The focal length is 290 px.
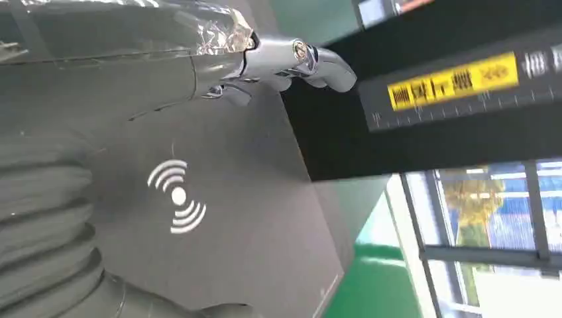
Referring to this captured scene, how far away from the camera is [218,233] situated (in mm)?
255

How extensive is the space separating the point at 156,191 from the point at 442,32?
0.872 ft

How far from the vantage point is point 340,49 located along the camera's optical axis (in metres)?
0.289

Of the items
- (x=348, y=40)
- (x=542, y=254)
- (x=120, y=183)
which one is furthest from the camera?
(x=542, y=254)

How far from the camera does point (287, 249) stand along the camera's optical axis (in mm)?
325

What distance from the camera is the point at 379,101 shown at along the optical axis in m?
0.288

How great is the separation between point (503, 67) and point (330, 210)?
0.262 metres

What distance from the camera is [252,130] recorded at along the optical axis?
30.7 centimetres

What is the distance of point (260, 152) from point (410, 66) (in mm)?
171

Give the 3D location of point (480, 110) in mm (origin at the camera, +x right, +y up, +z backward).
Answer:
(169, 43, -244)

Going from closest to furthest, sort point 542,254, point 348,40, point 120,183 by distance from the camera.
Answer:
point 120,183 < point 348,40 < point 542,254

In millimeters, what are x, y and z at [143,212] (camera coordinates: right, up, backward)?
(-104, -38, -206)

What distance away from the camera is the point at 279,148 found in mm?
338

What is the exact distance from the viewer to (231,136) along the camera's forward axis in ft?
0.928

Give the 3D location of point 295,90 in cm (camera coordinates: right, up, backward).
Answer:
(1.2, 8.3, -33.5)

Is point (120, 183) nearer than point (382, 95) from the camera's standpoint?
Yes

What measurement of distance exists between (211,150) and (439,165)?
0.223m

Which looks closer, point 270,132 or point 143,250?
point 143,250

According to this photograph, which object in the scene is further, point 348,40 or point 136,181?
point 348,40

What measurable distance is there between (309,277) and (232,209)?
14.8 centimetres

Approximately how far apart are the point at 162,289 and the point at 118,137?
0.380ft

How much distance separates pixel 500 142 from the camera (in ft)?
0.804

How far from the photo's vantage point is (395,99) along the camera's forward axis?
27.8 centimetres
